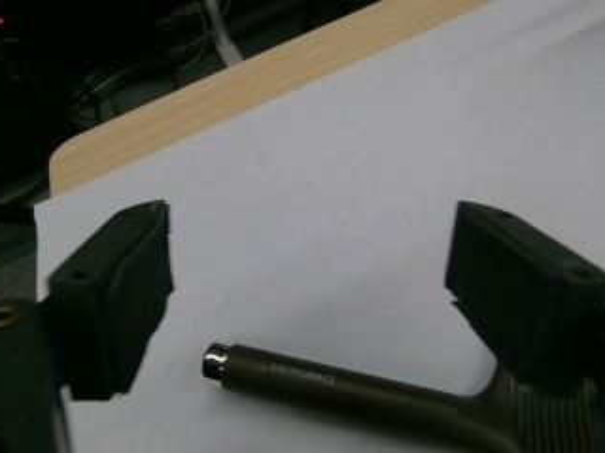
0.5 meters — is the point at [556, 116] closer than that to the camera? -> Yes
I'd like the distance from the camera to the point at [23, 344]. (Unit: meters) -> 0.06 meters
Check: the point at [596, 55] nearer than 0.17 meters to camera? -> No
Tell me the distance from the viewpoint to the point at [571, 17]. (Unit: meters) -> 0.28 meters
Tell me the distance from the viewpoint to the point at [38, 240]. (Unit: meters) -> 0.25 meters
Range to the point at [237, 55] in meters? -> 1.50 meters
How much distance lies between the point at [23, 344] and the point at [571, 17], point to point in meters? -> 0.35 meters
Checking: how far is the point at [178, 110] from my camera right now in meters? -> 0.35 meters
